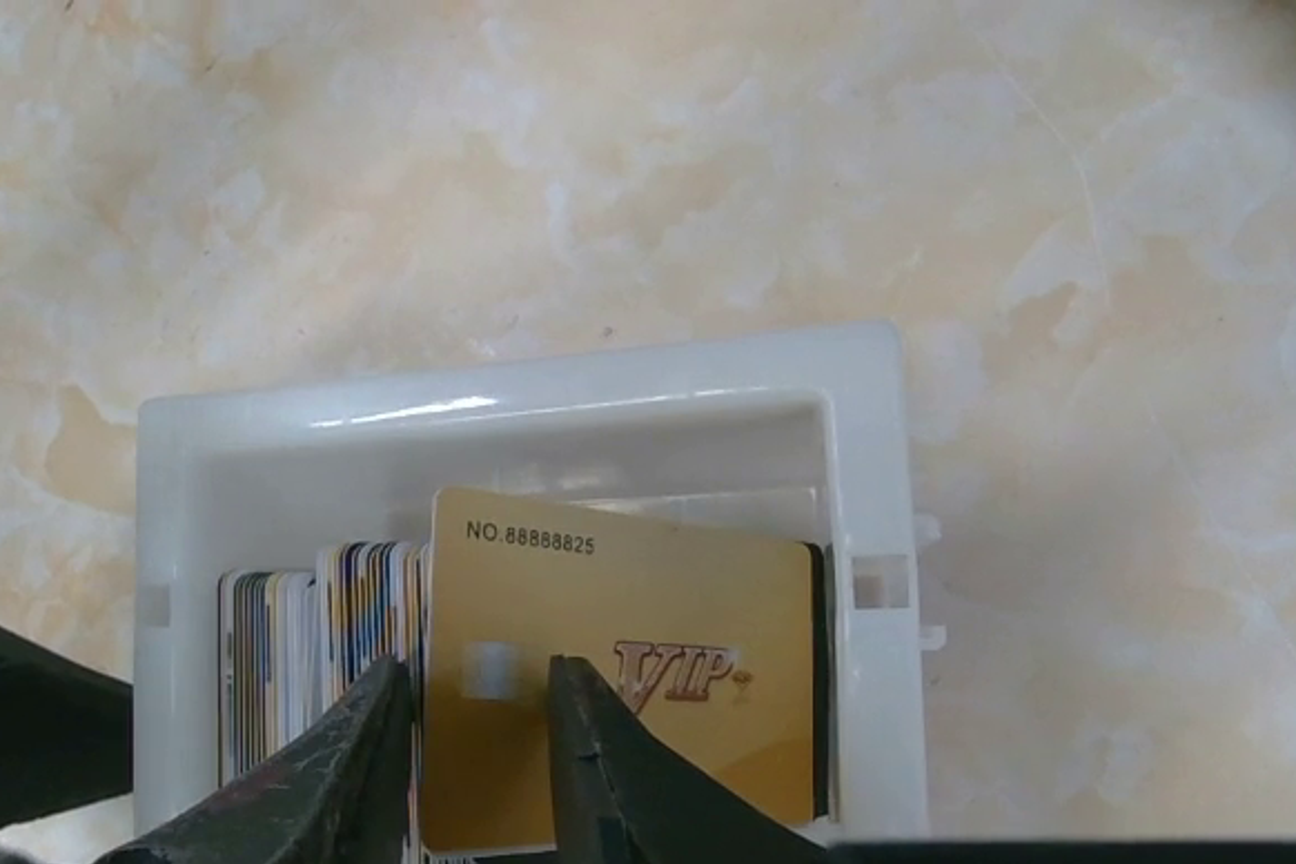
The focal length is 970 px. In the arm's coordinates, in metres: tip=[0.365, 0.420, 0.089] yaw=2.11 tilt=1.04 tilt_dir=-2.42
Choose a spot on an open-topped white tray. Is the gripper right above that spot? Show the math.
Open-topped white tray: at (499, 424)
Spot straight below the gripper: (485, 673)
Error right in the picture ≈ 0.005 m
Error up in the picture ≈ 0.036 m
Picture right, in the arm's axes = (cos(yaw), sin(yaw)) = (cos(2.11), sin(2.11)) = (-0.513, 0.858)
Picture up, in the arm's axes = (-sin(yaw), cos(yaw)) = (-0.858, -0.513)
Move = error right × picture right + error up × picture up = 0.005 × (-0.513, 0.858) + 0.036 × (-0.858, -0.513) = (-0.033, -0.014) m
New position = tip + move = (0.365, 0.420) + (-0.033, -0.014) = (0.332, 0.406) m
Distance to move = √((-0.033)² + (-0.014)²) = 0.036 m
Lined up (within 0.02 m)? 0.036 ≥ 0.02, so no
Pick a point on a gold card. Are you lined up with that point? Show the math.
Gold card: at (678, 669)
Spot straight below the gripper: (485, 673)
Error right in the picture ≈ 0.028 m
Error up in the picture ≈ 0.001 m
Picture right, in the arm's axes = (cos(yaw), sin(yaw)) = (cos(2.11), sin(2.11)) = (-0.513, 0.858)
Picture up, in the arm's axes = (-sin(yaw), cos(yaw)) = (-0.858, -0.513)
Move = error right × picture right + error up × picture up = 0.028 × (-0.513, 0.858) + 0.001 × (-0.858, -0.513) = (-0.015, 0.024) m
New position = tip + move = (0.365, 0.420) + (-0.015, 0.024) = (0.350, 0.444) m
Distance to move = √((-0.015)² + 0.024²) = 0.028 m
Lined up (within 0.02 m)? 0.028 ≥ 0.02, so no
